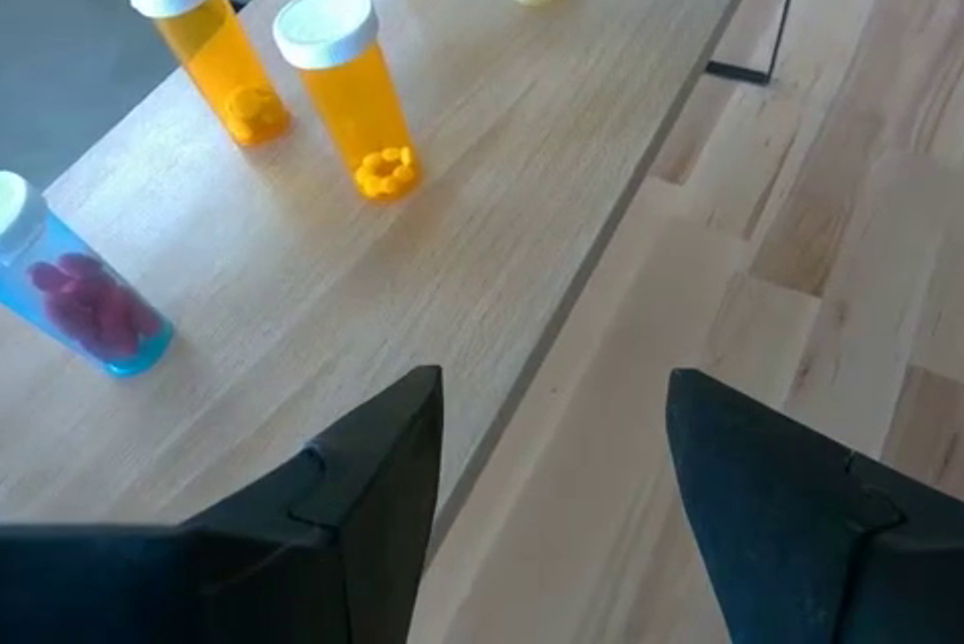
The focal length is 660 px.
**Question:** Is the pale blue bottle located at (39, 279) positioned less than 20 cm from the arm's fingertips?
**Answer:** Yep

